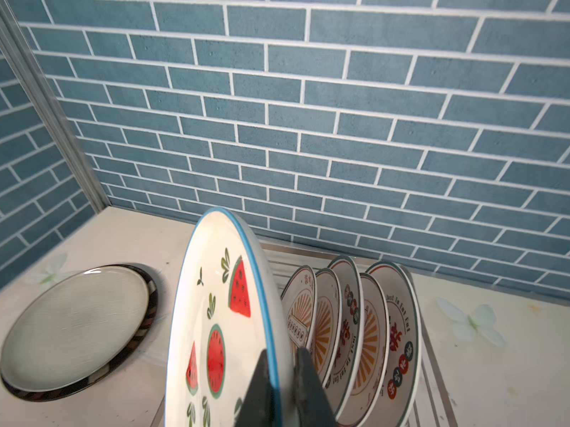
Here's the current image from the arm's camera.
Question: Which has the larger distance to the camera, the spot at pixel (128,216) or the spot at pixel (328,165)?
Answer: The spot at pixel (128,216).

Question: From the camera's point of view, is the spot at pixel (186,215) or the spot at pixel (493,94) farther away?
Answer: The spot at pixel (186,215).

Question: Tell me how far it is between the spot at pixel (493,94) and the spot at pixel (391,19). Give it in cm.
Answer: ~17.8cm.

